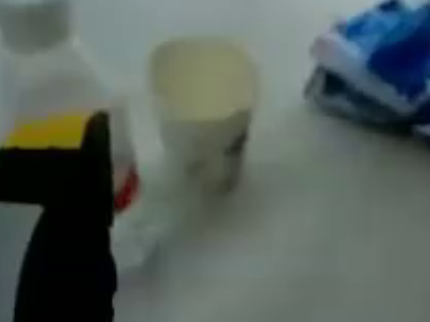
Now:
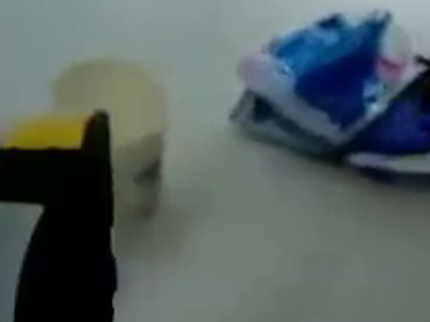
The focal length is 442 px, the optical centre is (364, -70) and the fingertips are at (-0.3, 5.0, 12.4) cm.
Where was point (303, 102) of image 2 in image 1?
[375, 77]
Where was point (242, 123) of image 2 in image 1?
[314, 98]
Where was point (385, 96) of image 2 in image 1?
out of view
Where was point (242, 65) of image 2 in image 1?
[315, 44]
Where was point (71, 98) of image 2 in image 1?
[162, 77]
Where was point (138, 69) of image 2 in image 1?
[230, 45]
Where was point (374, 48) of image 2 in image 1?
out of view
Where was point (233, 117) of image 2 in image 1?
[306, 92]
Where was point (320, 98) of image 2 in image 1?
[389, 73]
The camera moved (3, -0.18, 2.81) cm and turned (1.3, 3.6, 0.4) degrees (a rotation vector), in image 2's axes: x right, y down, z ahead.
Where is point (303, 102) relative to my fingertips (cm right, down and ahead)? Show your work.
Match in image 1: (375, 77)
Lens distortion: too large to triangulate
Estimated depth ~ 28.4 cm
Right of the camera ~ -4.2 cm
Down from the camera ~ 11.8 cm
From the fingertips = (right, down, depth) - fingertips = (-4.2, 11.8, 28.4) - (-0.3, 5.0, 12.4) = (-3.9, 6.8, 16.0) cm
If I closed now, would that point be between the fingertips? no
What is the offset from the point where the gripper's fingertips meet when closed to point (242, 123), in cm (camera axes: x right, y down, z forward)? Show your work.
Match in image 1: (314, 98)
Lens distortion: too large to triangulate
Estimated depth ~ 29.0 cm
Right of the camera ~ -8.9 cm
Down from the camera ~ 14.0 cm
From the fingertips = (right, down, depth) - fingertips = (-8.9, 14.0, 29.0) - (-0.3, 5.0, 12.4) = (-8.6, 9.0, 16.6) cm
If I closed now, would that point be between the fingertips? no
